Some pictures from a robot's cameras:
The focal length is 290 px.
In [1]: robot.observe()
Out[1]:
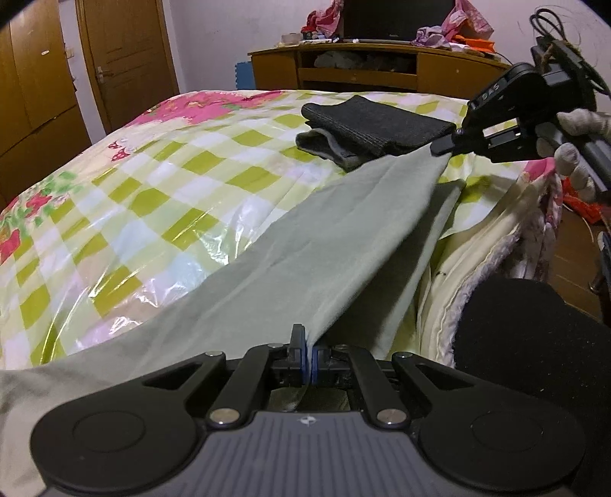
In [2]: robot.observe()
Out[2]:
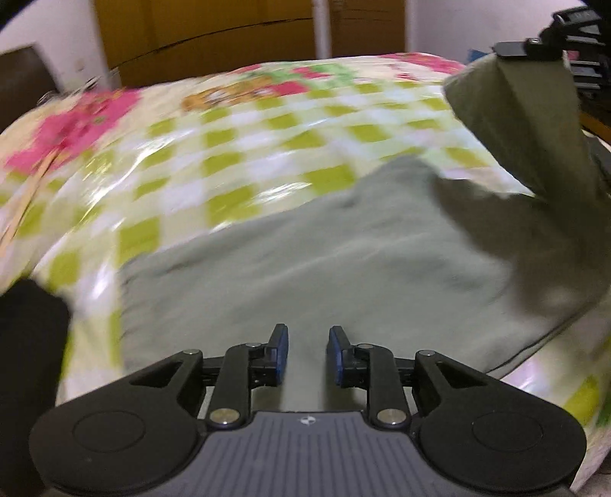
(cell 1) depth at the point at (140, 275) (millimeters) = 260
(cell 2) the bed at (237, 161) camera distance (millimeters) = 351
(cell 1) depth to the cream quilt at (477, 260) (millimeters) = 199
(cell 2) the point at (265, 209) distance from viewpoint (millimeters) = 273
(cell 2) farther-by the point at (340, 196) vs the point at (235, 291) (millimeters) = 61
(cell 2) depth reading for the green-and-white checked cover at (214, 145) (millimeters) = 401
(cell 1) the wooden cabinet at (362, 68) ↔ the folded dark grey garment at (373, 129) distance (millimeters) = 985
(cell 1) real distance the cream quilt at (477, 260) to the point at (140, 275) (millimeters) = 315
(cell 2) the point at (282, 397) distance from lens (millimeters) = 151
